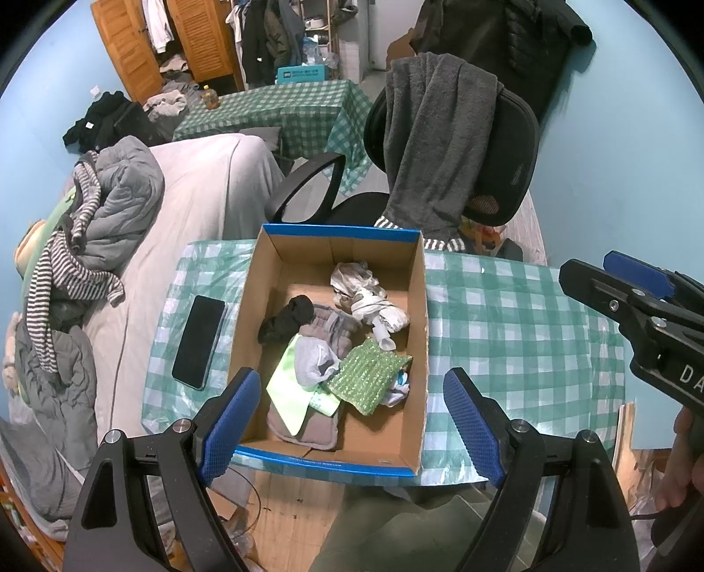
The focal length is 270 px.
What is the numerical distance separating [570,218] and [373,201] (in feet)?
2.114

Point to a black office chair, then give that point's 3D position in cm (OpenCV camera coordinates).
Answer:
(506, 145), at (35.4, -34.4, 46.9)

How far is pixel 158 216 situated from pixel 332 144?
100.6 centimetres

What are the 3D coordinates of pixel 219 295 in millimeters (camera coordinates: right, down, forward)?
(-234, -3, 441)

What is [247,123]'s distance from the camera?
125.2cm

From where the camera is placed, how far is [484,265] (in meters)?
0.446

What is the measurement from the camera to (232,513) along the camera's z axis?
76.4cm

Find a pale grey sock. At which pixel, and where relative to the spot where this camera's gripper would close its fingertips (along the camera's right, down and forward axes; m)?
[315,363], offset (-0.042, 0.045, 0.185)

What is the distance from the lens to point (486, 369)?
0.381 m

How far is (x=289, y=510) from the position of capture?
850mm

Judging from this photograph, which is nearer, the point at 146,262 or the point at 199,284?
the point at 199,284

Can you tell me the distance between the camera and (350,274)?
412mm

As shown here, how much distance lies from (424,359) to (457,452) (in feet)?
0.614

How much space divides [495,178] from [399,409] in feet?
1.808

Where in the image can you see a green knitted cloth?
[365,379]

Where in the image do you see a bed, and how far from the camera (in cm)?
[198,207], 84.3 cm

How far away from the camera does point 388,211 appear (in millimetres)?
747

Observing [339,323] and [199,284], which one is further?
[199,284]

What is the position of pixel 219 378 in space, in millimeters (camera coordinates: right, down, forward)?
(-212, 132, 387)

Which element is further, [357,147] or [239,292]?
[357,147]

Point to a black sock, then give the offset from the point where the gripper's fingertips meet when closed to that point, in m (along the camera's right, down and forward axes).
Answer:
(286, 319), offset (-0.089, -0.003, 0.238)

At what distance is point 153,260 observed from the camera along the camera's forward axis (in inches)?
30.41

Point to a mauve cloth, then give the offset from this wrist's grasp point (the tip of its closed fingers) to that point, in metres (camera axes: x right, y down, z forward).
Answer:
[308,425], offset (-0.057, 0.139, 0.203)
